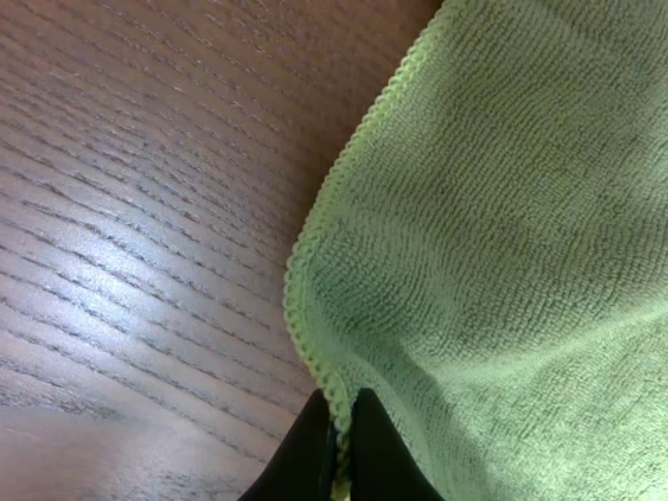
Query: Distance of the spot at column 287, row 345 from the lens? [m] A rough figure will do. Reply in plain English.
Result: Looking through the camera, the spot at column 287, row 345 is about 0.14 m away.
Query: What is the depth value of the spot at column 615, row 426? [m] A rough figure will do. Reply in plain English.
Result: As far as I can tell, the spot at column 615, row 426 is 0.15 m from the camera.
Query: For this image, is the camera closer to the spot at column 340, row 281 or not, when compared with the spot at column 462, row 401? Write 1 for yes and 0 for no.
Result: 1
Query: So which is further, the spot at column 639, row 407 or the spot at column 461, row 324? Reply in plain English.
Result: Given the spot at column 639, row 407 and the spot at column 461, row 324, the farther one from the lens is the spot at column 639, row 407.
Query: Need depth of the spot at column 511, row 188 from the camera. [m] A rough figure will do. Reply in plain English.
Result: The camera's distance to the spot at column 511, row 188 comes out to 0.13 m.
